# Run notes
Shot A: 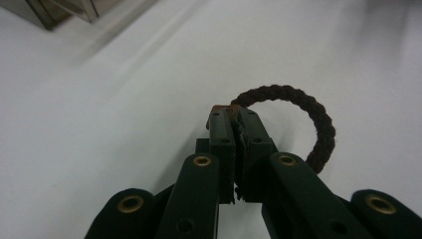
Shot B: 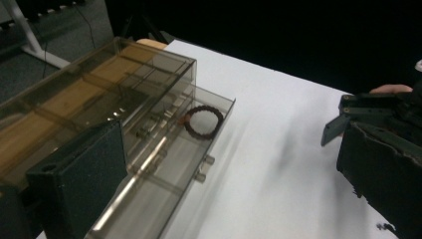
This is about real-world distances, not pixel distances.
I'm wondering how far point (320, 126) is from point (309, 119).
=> 2.3 centimetres
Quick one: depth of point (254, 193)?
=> Approximately 28.1 centimetres.
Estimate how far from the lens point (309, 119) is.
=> Looks like 38.2 centimetres.
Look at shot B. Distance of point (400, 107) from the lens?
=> Estimated at 23.3 centimetres.
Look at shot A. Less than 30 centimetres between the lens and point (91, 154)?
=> yes
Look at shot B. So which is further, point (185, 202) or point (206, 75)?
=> That's point (206, 75).
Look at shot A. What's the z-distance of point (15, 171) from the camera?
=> It's roughly 13.1 centimetres from the lens.
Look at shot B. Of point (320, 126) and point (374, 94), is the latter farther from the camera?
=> no
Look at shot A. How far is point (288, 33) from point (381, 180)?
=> It's about 13.9 centimetres.
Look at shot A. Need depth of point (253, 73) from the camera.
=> 17.5 centimetres or so.
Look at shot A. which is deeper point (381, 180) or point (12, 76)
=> Looks like point (12, 76).
